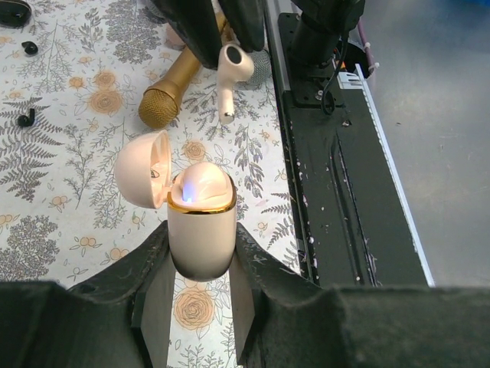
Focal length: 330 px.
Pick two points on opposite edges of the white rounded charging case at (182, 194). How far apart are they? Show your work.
Physical size ≈ 5.0 cm
Endpoints: (140, 136), (231, 261)
Apparent size = √((231 - 140)² + (261 - 136)²) = 155 px
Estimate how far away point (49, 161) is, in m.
0.394
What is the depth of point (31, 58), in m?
0.472
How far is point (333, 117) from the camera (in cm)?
45.3
